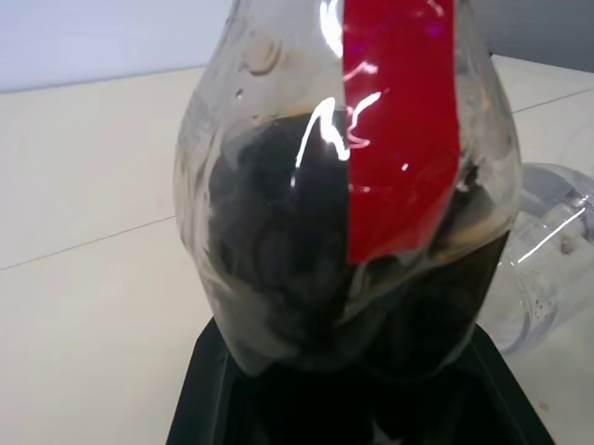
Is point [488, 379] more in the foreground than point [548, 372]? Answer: Yes.
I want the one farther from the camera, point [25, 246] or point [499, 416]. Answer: Between point [25, 246] and point [499, 416], the one lying at greater depth is point [25, 246].
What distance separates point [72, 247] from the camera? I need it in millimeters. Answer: Point [72, 247] lies at roughly 220 millimetres from the camera.
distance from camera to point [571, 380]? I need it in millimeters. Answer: Point [571, 380] sits 152 millimetres from the camera.
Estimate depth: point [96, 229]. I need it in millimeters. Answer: The distance between the lens and point [96, 229] is 234 millimetres.
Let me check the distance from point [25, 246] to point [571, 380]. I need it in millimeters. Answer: Going straight from point [25, 246] to point [571, 380] covers 292 millimetres.
